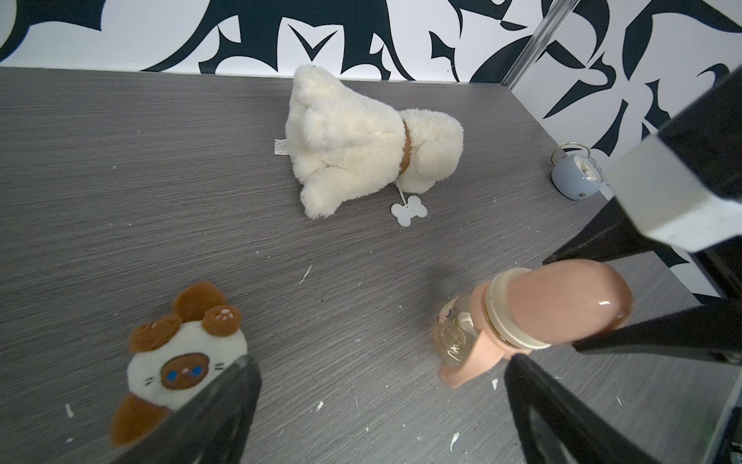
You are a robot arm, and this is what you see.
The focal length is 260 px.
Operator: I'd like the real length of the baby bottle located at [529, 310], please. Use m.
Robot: 0.169m
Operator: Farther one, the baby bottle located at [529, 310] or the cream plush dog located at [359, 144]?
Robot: the cream plush dog
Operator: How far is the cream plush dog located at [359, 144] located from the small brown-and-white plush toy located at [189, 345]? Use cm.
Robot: 22.7cm
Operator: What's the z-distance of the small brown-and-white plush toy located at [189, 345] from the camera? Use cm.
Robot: 19.2cm
